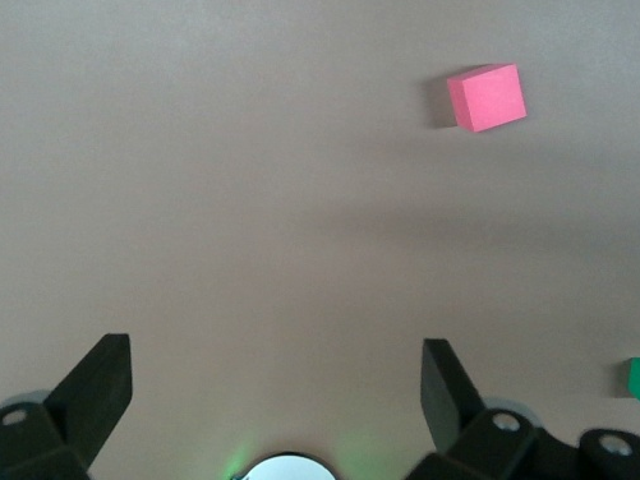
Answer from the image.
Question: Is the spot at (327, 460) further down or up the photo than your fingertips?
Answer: down

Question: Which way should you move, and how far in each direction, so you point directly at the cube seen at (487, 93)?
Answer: 0.202 m to the right; 0.121 m up

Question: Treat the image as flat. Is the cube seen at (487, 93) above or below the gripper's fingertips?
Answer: above

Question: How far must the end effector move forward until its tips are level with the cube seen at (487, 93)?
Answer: 0.379 m

